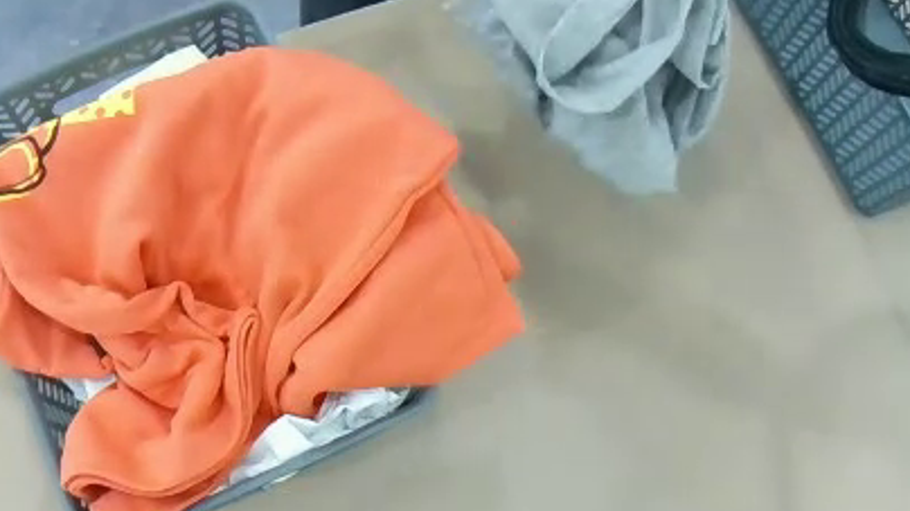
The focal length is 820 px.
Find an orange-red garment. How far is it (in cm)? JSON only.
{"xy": [228, 248], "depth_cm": 44.4}
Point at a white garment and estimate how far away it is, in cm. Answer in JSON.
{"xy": [325, 433], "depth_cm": 44.8}
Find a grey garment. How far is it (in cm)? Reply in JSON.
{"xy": [611, 12], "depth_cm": 41.5}
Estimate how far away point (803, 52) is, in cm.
61.8
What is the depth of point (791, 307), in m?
0.615
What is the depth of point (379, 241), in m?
0.412
